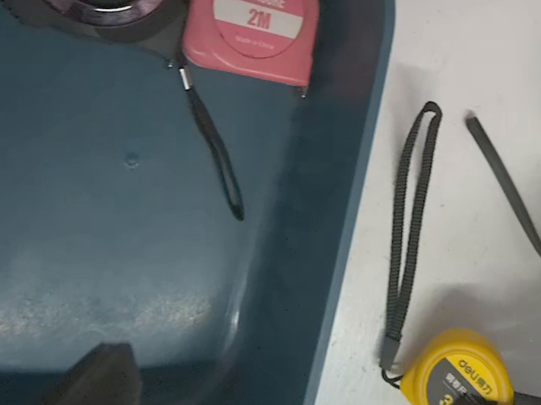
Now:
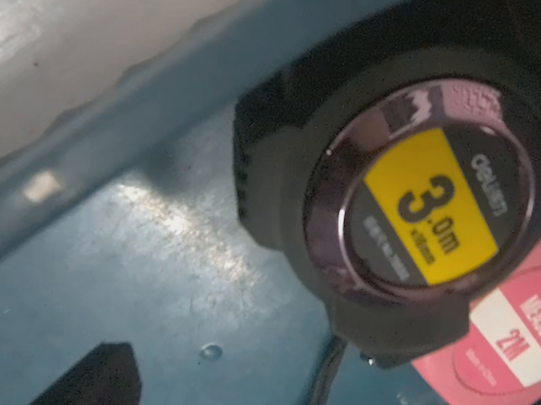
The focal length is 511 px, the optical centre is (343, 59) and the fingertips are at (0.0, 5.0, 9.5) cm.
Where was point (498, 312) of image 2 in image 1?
[229, 6]
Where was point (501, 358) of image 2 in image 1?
[260, 30]
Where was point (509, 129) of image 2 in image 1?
out of view
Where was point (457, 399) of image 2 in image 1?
[259, 69]
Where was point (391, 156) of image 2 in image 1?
out of view
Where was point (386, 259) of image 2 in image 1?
out of view
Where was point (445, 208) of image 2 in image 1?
out of view
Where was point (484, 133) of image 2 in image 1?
out of view
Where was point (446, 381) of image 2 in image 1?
[240, 62]
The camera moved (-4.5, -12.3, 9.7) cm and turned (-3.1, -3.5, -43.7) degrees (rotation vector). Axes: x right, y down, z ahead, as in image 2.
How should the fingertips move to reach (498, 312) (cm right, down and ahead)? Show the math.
In image 1: (229, 6)
Lens distortion: small
Corrected for the turn = (229, 6) rotated by (3.1, 3.5, 43.7) degrees = (336, -72)
Disparity in y = -72 - 312 = -384 px
Pixels from centre = -72 - 59 = -131 px
Depth = (focal length * move down - pixels from centre * move ahead) / disparity = (511 * (-12.3) - (-131) * 9.7) / (-384) = (-6285.3 - (-1270.7)) / (-384) = -5014.6 / (-384) = 13.1 cm
Right of the camera ≈ 3.9 cm
Down from the camera ≈ 6.0 cm
From the fingertips = (right, down, depth) - fingertips = (3.9, 6.0, 13.1) - (0.0, 5.0, 9.5) = (3.9, 1.0, 3.6) cm
Between the fingers? no
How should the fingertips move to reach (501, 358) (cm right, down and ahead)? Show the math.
In image 1: (260, 30)
Lens distortion: small
Corrected for the turn = (260, 30) rotated by (3.1, 3.5, 43.7) degrees = (341, -33)
Disparity in y = -33 - 358 = -391 px
Pixels from centre = -33 - 59 = -92 px
Depth = (focal length * move down - pixels from centre * move ahead) / disparity = (511 * (-12.3) - (-92) * 9.7) / (-391) = (-6285.3 - (-892.4)) / (-391) = -5392.9 / (-391) = 13.8 cm
Right of the camera ≈ 4.2 cm
Down from the camera ≈ 7.5 cm
From the fingertips = (right, down, depth) - fingertips = (4.2, 7.5, 13.8) - (0.0, 5.0, 9.5) = (4.2, 2.5, 4.3) cm
Between the fingers? no
